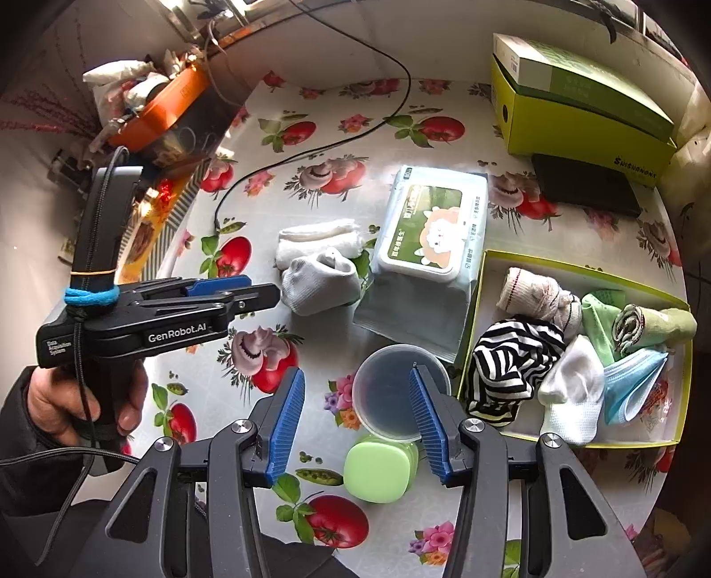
does the camera sit more than 26 cm from the striped cloth seen at (511, 360)
Reply YES or NO. -> NO
Distance from camera: which is greater, the yellow-green box seen at (578, 271) or the spot at (146, 249)? -> the spot at (146, 249)
Which is nearest the camera out of the spot at (206, 468) and the spot at (557, 316)? -> the spot at (206, 468)
Quick check: how far is the striped cloth seen at (511, 360) from the yellow-green box seen at (578, 271) in centimetres? -> 11.6 cm
